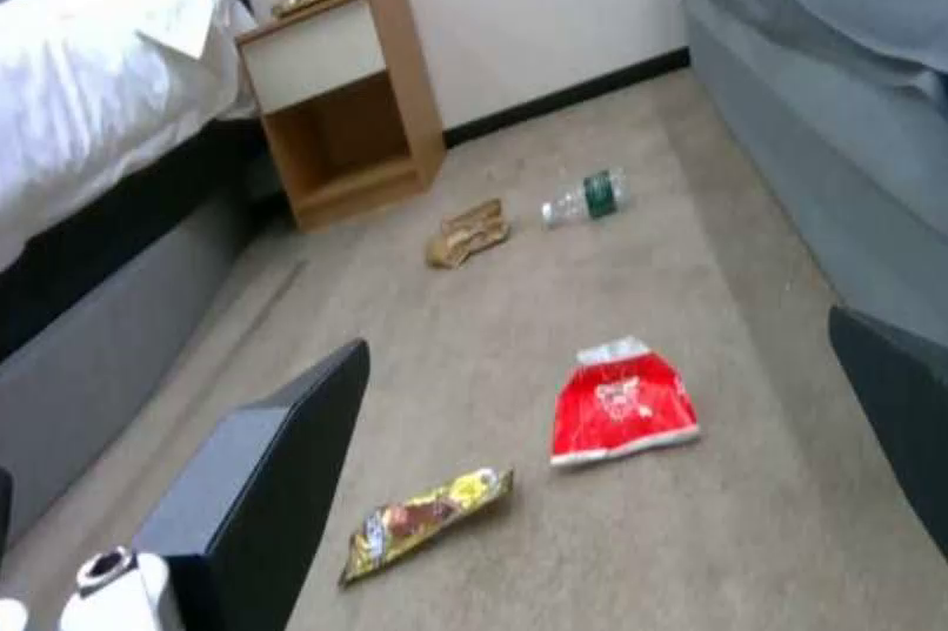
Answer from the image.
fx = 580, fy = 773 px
### Please determine how far apart the bottle @ (600, 196) and the red snack bag @ (623, 402) are. In cm, please.
53.7

### What's the real length of the red snack bag @ (623, 402), longest dimension in cm?
14.7

### Which is the far one, the red snack bag @ (623, 402) or the bottle @ (600, 196)?
bottle

